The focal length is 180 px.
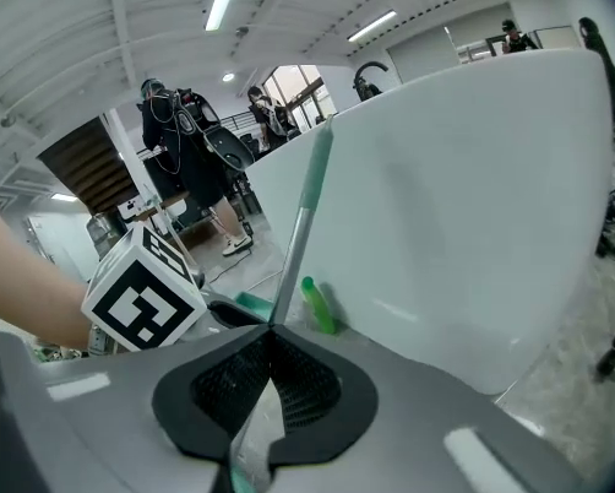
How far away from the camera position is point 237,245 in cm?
155.5

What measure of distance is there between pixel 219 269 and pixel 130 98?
3.005 metres

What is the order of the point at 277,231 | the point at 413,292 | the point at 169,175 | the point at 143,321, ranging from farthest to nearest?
the point at 169,175 > the point at 277,231 > the point at 413,292 > the point at 143,321

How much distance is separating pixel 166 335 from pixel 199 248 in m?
2.526

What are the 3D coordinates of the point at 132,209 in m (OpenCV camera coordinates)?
(-2.999, -0.651, 2.297)

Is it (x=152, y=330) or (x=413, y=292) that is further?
(x=413, y=292)

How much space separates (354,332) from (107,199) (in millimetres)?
4983

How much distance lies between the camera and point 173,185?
1.460m

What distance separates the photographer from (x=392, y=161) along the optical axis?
229 millimetres

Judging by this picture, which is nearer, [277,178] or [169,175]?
[277,178]

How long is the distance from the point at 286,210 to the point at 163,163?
1754 millimetres

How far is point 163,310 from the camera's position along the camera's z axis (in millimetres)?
105

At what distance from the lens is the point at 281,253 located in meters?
1.238

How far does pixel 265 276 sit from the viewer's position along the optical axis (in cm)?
103.3

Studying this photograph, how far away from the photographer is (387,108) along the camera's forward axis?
191mm

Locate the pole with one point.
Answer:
(300, 237)

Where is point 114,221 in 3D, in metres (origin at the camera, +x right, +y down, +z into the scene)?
(-3.440, -0.444, 2.214)

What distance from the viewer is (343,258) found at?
1.369 ft
